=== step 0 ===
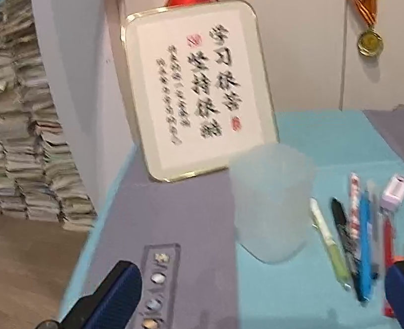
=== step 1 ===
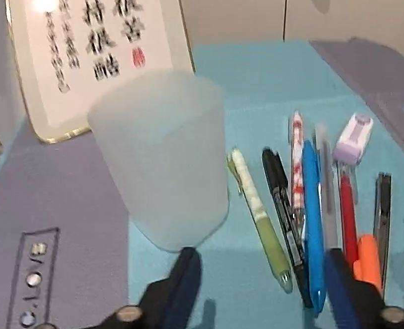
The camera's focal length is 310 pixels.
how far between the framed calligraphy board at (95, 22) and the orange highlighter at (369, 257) 329 mm.
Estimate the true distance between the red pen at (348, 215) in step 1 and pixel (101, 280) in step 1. 180 mm.
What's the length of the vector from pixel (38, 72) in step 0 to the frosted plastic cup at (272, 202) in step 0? 894 mm.
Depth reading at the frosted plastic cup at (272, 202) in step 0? 240 mm.
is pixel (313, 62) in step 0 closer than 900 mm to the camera Yes.
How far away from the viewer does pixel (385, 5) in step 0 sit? 536 mm.
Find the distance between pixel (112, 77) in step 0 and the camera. 716 mm.
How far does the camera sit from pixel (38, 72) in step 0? 836 mm.
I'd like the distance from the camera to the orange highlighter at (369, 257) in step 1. 164 mm.
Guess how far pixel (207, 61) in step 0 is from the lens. 412 mm.
